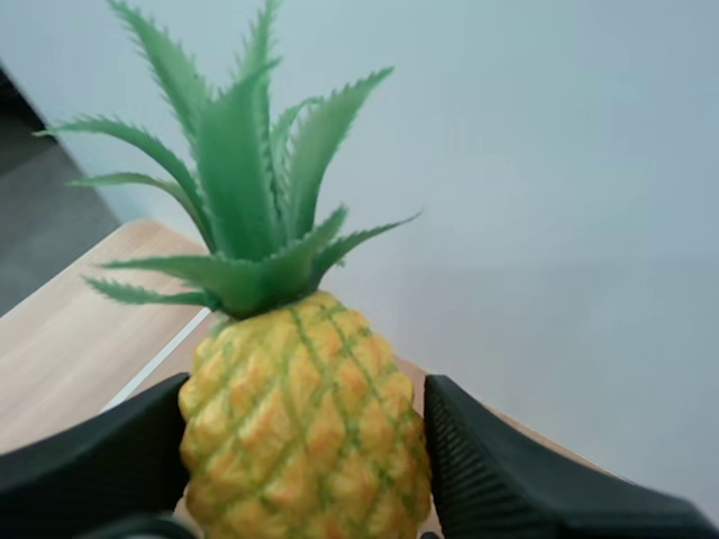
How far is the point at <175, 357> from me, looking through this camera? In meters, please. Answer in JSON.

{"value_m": 0.520}

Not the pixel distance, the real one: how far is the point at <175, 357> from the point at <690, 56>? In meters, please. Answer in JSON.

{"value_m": 0.530}

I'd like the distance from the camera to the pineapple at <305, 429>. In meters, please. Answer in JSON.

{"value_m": 0.087}

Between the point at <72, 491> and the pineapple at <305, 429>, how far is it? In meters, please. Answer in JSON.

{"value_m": 0.040}

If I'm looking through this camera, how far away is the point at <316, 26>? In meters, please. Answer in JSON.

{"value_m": 0.249}

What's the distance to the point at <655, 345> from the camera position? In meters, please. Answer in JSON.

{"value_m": 0.278}

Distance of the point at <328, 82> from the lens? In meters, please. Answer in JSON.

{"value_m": 0.275}

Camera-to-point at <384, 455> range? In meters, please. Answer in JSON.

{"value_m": 0.094}

